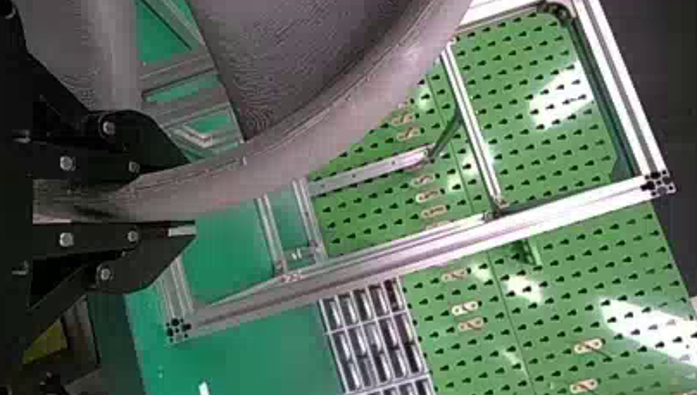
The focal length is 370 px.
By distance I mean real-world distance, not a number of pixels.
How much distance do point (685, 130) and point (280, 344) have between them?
4.526 feet

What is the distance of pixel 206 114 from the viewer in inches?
13.85

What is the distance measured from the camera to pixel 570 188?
1119 millimetres

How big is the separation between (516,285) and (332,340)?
56.8 centimetres

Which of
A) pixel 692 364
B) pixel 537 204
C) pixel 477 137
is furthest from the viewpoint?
pixel 692 364

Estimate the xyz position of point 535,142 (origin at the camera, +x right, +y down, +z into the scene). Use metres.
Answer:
(0.571, -0.169, 1.140)

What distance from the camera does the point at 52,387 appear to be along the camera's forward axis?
2.378 feet

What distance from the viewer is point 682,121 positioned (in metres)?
1.176

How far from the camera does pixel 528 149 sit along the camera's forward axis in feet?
3.744

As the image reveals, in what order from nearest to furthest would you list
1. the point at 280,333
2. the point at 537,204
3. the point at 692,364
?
the point at 537,204 → the point at 280,333 → the point at 692,364

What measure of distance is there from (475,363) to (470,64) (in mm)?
911

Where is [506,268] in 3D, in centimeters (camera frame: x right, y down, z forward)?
(46.9, 21.1, 110.8)

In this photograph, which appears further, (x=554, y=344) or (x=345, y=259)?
(x=554, y=344)

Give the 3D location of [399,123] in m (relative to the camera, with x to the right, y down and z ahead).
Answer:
(0.159, -0.233, 1.174)

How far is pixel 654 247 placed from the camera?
1088mm

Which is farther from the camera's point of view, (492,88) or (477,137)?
(492,88)

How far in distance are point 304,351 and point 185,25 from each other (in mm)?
618

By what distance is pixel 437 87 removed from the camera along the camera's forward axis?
1.178 m

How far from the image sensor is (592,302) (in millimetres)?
1082

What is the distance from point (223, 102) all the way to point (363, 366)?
0.812m

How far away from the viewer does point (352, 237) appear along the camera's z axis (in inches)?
45.06

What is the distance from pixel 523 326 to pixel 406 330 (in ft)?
1.274
